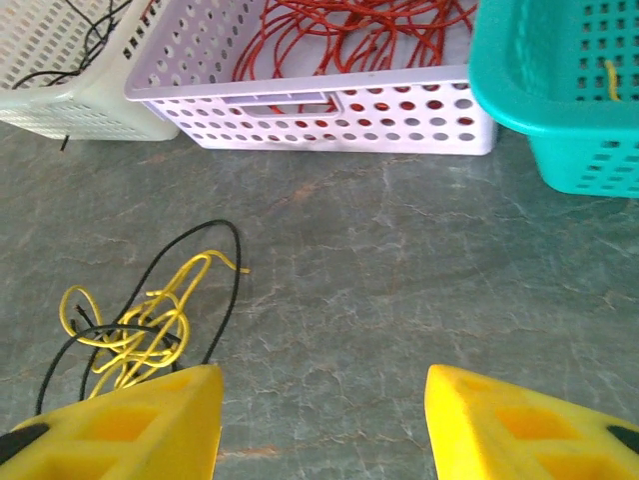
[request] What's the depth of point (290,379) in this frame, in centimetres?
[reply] 23 cm
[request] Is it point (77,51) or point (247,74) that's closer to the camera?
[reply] Point (247,74)
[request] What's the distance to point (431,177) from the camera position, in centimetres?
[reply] 25 cm
